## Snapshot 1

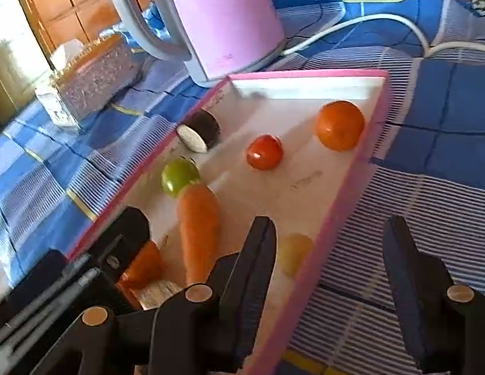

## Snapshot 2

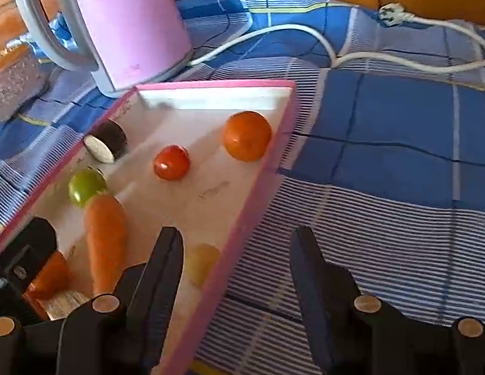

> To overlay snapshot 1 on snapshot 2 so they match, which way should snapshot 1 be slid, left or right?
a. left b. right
a. left
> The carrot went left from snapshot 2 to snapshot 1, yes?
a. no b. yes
a. no
